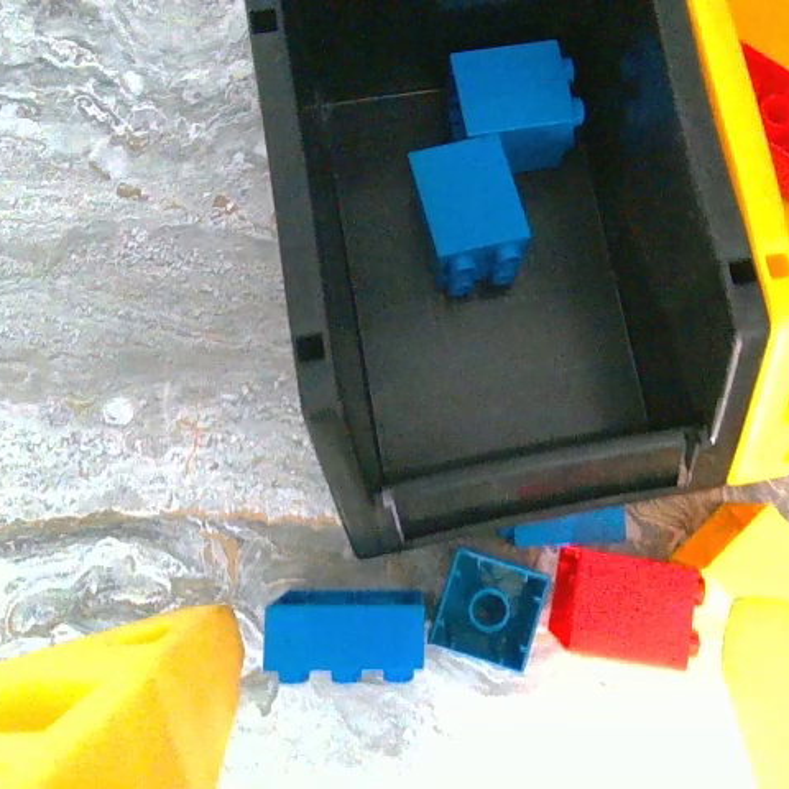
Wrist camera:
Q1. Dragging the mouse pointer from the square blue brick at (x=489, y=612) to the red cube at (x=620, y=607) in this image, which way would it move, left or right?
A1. right

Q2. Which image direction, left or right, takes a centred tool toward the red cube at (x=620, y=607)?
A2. right

